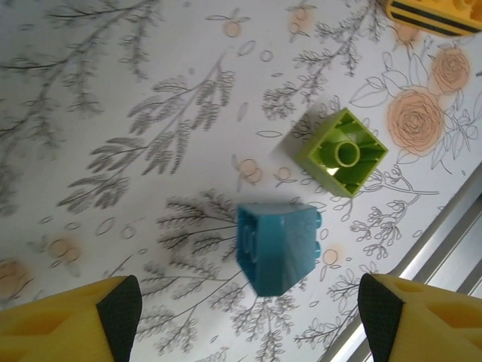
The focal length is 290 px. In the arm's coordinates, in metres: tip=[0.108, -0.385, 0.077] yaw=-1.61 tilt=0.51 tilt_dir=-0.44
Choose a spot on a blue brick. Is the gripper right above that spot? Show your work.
Blue brick: at (277, 249)
Going straight down, the gripper lands at: (223, 249)
Gap right in the image ≈ 0.015 m
Gap up in the image ≈ 0.009 m
Image right, in the arm's axes = (cos(yaw), sin(yaw)) = (cos(-1.61), sin(-1.61)) = (-0.039, -0.999)
Image up, in the arm's axes = (-sin(yaw), cos(yaw)) = (0.999, -0.039)
Move = gap right × image right + gap up × image up = 0.015 × (-0.039, -0.999) + 0.009 × (0.999, -0.039) = (0.008, -0.015) m
New position = tip + move = (0.108, -0.385) + (0.008, -0.015) = (0.116, -0.400) m
Length of the move = √(0.008² + (-0.015)²) = 0.017 m
Lined up (within 0.02 m)? 0.017 < 0.02, so yes
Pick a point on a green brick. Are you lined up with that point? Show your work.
Green brick: at (343, 151)
Going straight down, the gripper lands at: (223, 249)
Gap right in the image ≈ 0.061 m
Gap up in the image ≈ 0.050 m
Image right, in the arm's axes = (cos(yaw), sin(yaw)) = (cos(-1.61), sin(-1.61)) = (-0.039, -0.999)
Image up, in the arm's axes = (-sin(yaw), cos(yaw)) = (0.999, -0.039)
Move = gap right × image right + gap up × image up = 0.061 × (-0.039, -0.999) + 0.050 × (0.999, -0.039) = (0.048, -0.063) m
New position = tip + move = (0.108, -0.385) + (0.048, -0.063) = (0.156, -0.448) m
Length of the move = √(0.048² + (-0.063)²) = 0.079 m
Lined up (within 0.02 m)? 0.079 ≥ 0.02, so no
